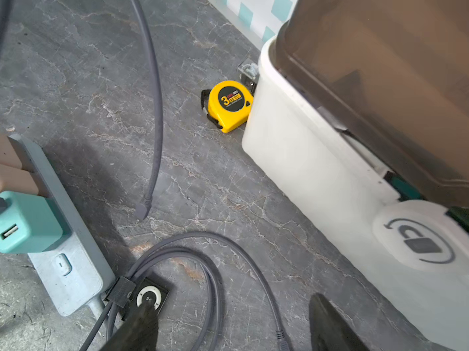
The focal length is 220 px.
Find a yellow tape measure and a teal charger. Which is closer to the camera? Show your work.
Yellow tape measure: at (230, 98), depth ≈ 28.2 cm
Teal charger: at (25, 230), depth ≈ 16.4 cm
Comparison: 16.4 < 28.2
Closer to the camera: teal charger
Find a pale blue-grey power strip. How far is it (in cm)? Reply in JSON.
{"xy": [75, 273], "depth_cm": 20.1}
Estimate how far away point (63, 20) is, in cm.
31.2
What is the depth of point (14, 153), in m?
0.19
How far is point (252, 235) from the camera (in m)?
0.26
